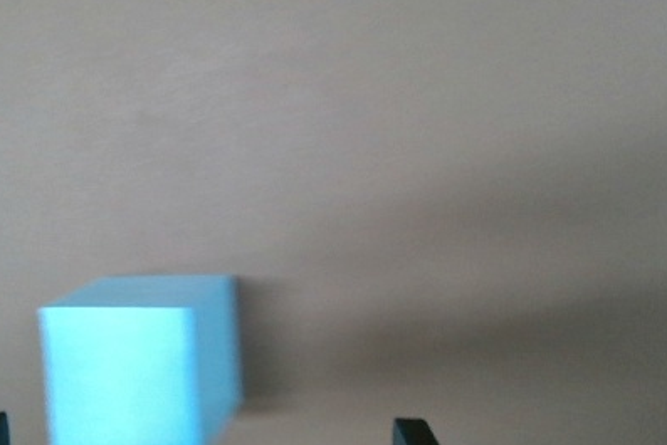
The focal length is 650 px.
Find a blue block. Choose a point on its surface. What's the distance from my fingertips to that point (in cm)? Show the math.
Where the fingertips would meet: at (206, 430), depth ≈ 16.4 cm
Blue block: at (141, 376), depth ≈ 24.8 cm
Ahead = object depth − fingertip depth = 24.8 − 16.4 = 8.4 cm
Right of the fingertips ≈ -3.0 cm
Down from the fingertips ≈ 1.0 cm
Straight-line distance = √(ahead² + right² + down²) = √(8.4² + (-3.0)² + 1.0²) = 9.0 cm
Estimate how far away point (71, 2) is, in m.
0.302
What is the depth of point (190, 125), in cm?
29.5
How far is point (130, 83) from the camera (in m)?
0.299
